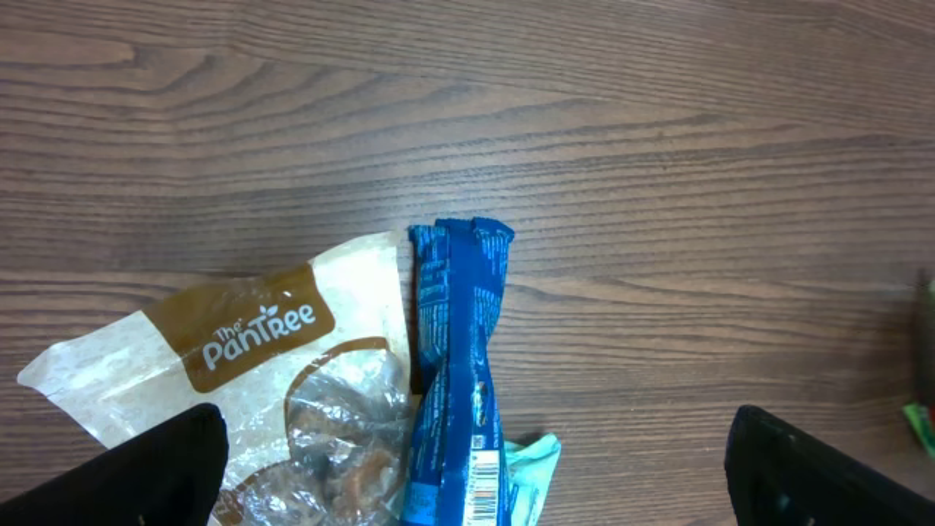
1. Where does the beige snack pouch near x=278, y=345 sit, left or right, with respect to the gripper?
left
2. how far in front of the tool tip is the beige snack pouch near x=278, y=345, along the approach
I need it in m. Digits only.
0.116
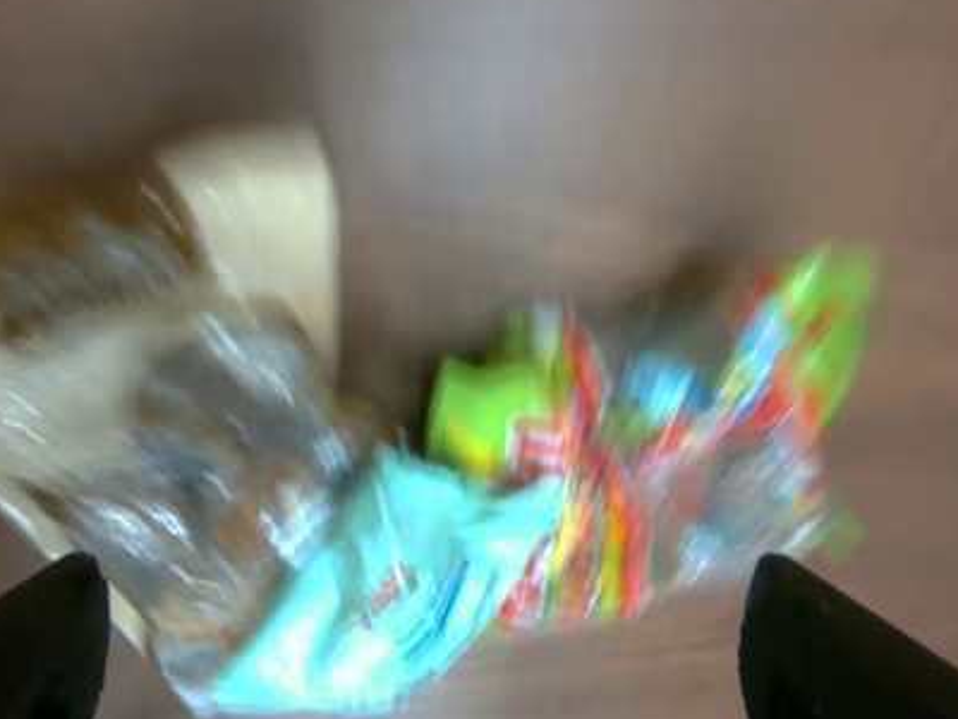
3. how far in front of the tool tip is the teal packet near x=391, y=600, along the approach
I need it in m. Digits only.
0.116
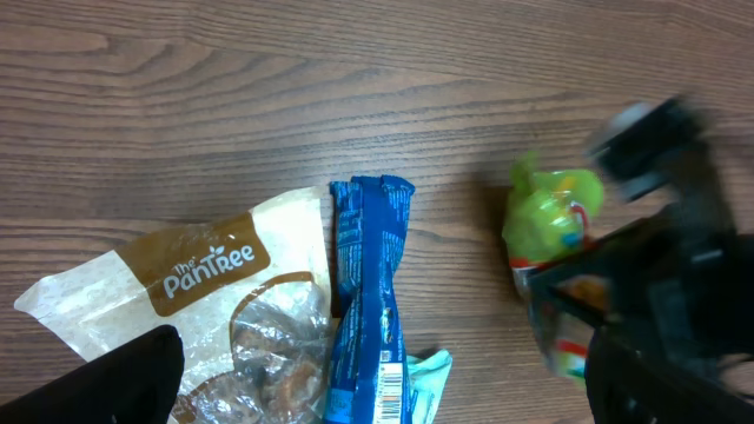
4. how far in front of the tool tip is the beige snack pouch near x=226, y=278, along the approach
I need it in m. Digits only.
0.117
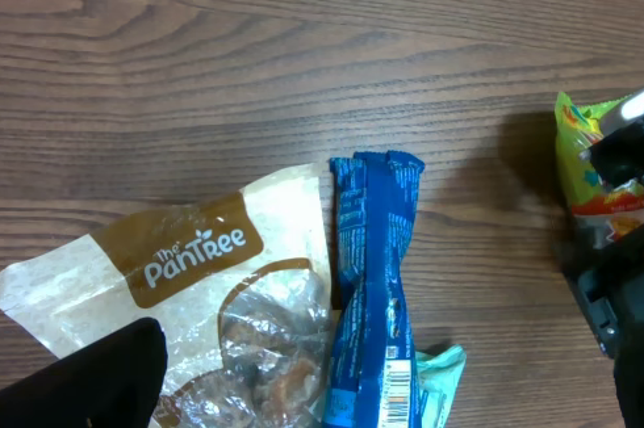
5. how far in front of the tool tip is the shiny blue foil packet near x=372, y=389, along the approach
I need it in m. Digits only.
0.084
